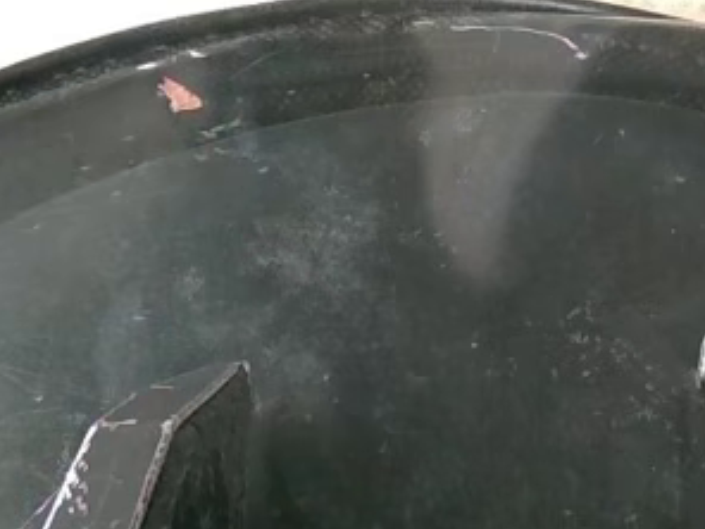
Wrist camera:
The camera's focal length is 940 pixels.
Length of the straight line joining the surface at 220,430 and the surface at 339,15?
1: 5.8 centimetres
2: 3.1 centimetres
1
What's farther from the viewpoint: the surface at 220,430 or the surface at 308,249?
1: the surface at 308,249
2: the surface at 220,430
1
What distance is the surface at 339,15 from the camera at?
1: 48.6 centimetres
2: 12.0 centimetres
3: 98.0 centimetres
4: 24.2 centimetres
2
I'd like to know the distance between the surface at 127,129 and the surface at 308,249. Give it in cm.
2.8 centimetres
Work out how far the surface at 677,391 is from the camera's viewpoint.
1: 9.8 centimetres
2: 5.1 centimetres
1
